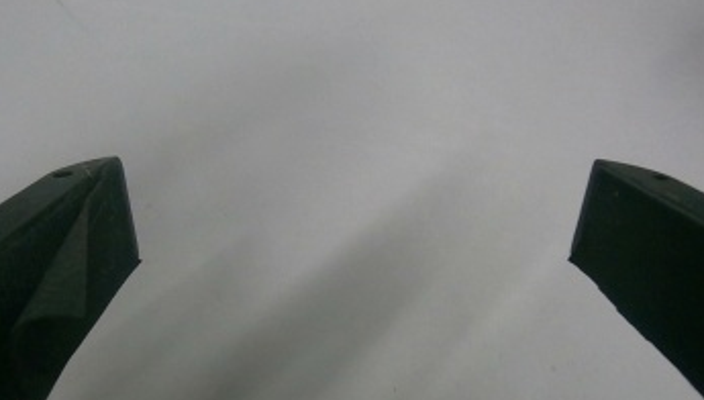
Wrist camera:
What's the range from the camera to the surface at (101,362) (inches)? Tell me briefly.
The surface at (101,362) sits 4.2 inches from the camera.
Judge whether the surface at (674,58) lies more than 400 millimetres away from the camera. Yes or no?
no
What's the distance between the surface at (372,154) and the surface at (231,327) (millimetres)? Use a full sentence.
The direct distance between the surface at (372,154) and the surface at (231,327) works out to 71 millimetres.
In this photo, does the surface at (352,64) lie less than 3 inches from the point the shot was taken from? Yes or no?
no
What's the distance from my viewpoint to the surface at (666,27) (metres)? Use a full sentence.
The surface at (666,27) appears at a camera distance of 0.219 metres.
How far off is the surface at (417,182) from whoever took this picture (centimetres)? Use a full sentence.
From the lens, the surface at (417,182) is about 15.0 centimetres away.
